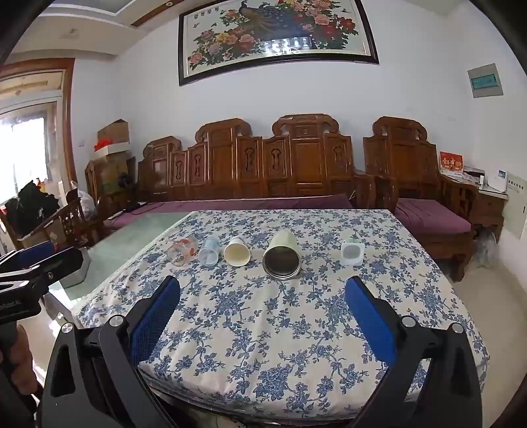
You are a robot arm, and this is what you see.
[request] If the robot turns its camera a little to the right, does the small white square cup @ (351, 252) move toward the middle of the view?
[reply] yes
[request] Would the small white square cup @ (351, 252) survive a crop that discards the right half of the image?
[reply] no
